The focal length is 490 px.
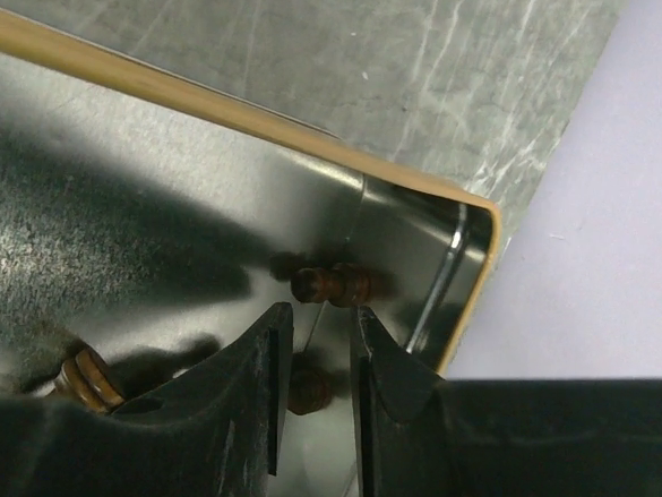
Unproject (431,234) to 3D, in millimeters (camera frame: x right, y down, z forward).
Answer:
(33, -4, 162)

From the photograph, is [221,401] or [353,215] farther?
[353,215]

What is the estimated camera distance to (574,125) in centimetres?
35.6

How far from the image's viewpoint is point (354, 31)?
0.484 ft

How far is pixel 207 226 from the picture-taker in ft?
0.442

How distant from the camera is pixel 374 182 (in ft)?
0.567

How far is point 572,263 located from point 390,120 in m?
0.233

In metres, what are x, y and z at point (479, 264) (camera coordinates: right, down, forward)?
(0.046, 0.005, 0.150)

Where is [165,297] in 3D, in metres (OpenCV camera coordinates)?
(-0.045, 0.013, 0.135)

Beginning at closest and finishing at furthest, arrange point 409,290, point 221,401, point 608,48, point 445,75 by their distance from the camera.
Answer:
point 221,401 → point 409,290 → point 445,75 → point 608,48

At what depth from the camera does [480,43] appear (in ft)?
0.652

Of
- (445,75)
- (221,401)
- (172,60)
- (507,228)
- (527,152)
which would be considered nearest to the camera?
(221,401)

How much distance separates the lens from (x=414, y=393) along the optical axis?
0.078 m

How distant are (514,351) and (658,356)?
0.092 metres

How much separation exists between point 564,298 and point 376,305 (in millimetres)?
229

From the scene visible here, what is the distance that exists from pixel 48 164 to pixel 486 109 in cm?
18.5

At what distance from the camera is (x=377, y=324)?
0.394ft

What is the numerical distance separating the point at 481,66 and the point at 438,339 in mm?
119

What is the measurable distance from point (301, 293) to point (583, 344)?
26.2cm

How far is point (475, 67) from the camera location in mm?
203

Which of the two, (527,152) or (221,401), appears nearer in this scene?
(221,401)

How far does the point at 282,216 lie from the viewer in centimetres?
15.3

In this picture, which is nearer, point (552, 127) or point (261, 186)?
point (261, 186)
